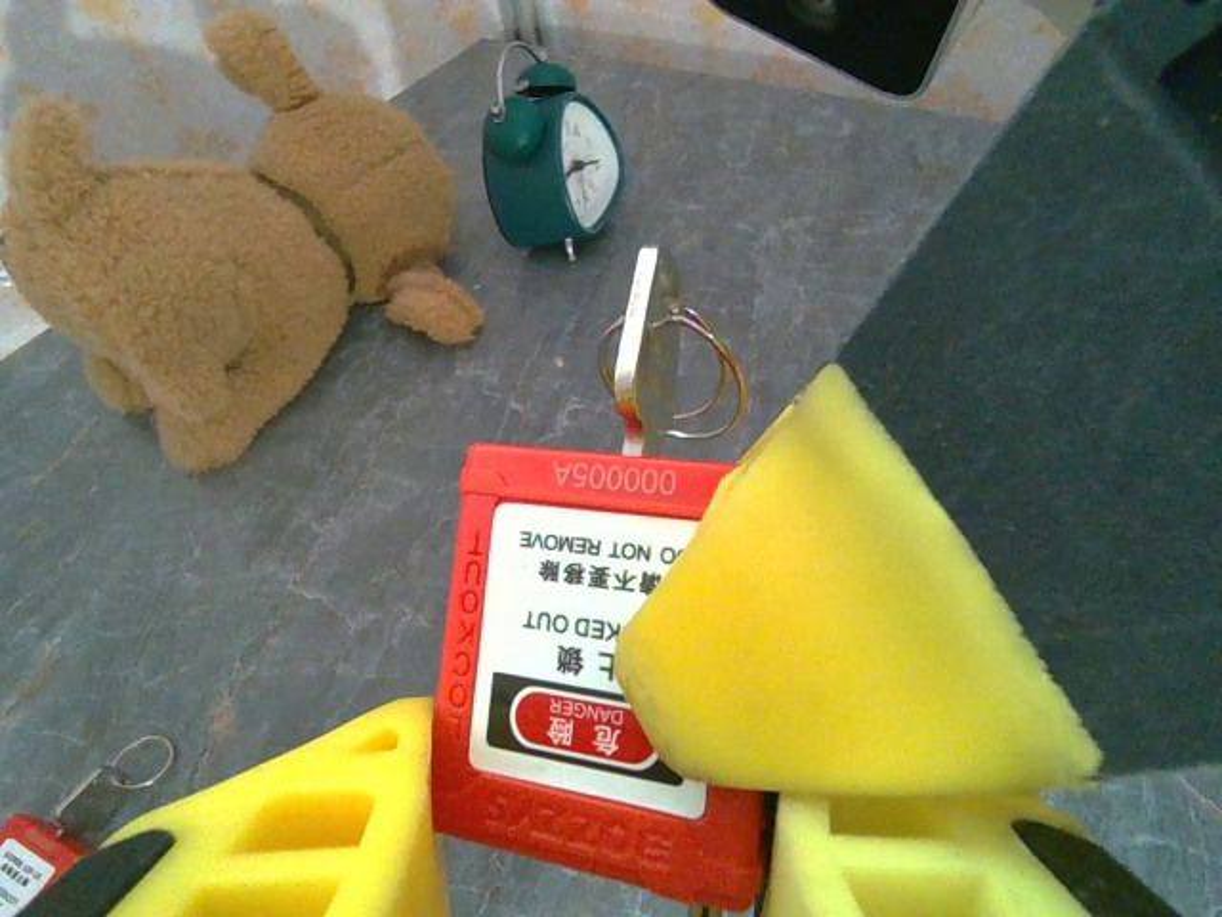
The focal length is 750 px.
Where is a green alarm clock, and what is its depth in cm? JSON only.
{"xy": [554, 157], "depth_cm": 41.8}
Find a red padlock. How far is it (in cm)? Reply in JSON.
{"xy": [548, 772], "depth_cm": 8.2}
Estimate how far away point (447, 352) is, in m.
0.430
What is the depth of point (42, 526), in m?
0.390
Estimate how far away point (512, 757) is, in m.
0.075
